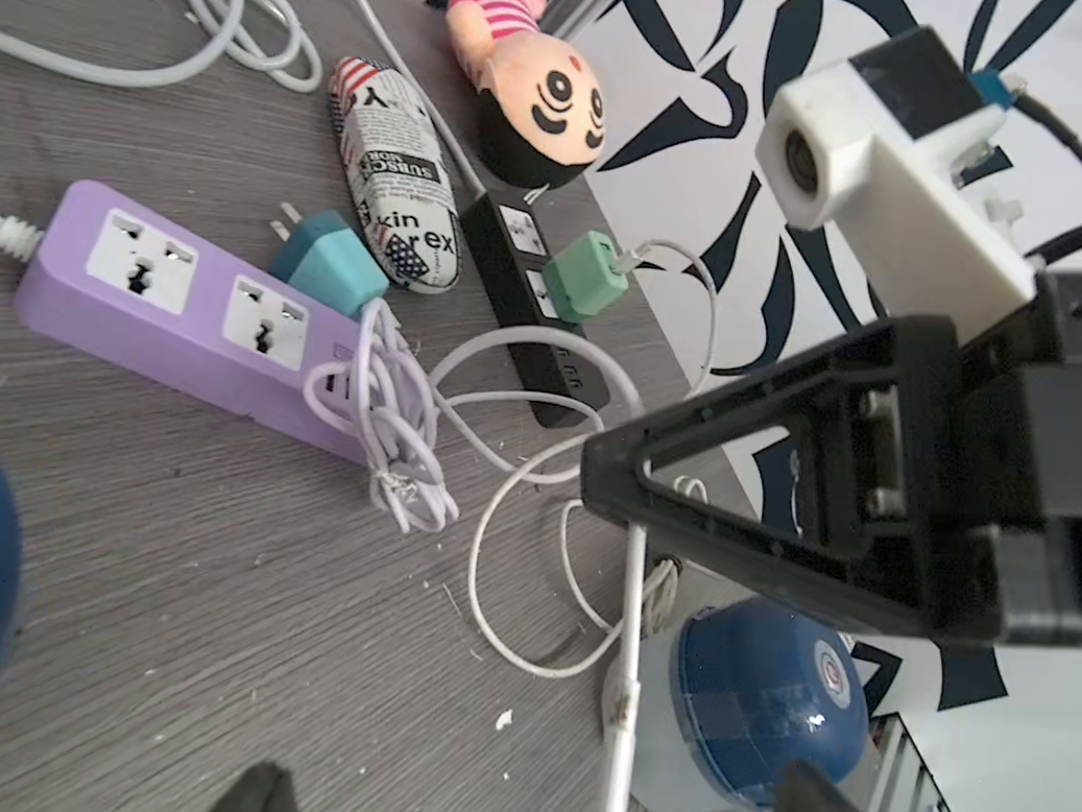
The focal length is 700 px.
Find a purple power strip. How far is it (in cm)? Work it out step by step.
Pixel: (134, 291)
Endpoints: (183, 392), (239, 260)
Size in the image = sqrt((239 - 183)^2 + (392 - 260)^2) = 143 px
Real size ≈ 5.6 cm
Depth = focal length * real size / size in the image = 700 * 5.6 / 143 = 27.4 cm
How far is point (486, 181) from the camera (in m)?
0.554
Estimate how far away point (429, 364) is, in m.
0.407
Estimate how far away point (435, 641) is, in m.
0.322
